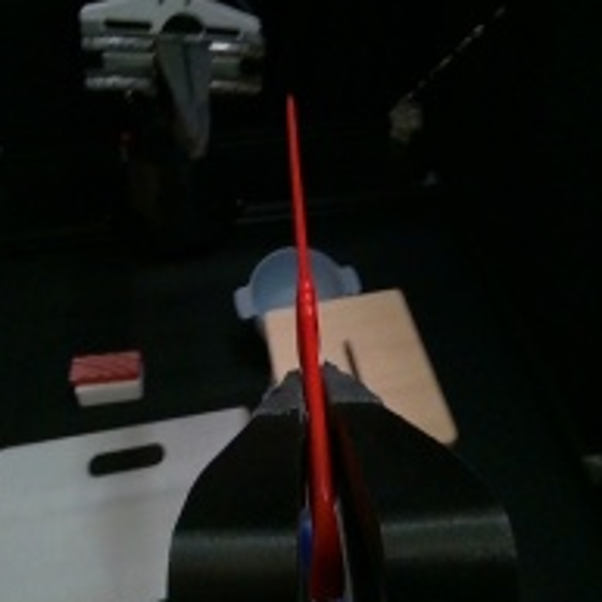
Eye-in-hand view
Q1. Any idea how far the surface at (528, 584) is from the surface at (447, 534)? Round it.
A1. Roughly 19 inches.

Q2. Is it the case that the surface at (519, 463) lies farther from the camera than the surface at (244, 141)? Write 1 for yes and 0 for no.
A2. 0

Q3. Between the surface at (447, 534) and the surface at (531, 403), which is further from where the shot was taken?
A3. The surface at (531, 403).

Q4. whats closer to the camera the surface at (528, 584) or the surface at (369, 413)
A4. The surface at (369, 413).

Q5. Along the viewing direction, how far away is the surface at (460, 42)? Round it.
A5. Roughly 27 inches.

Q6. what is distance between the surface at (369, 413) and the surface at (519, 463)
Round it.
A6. Roughly 20 inches.

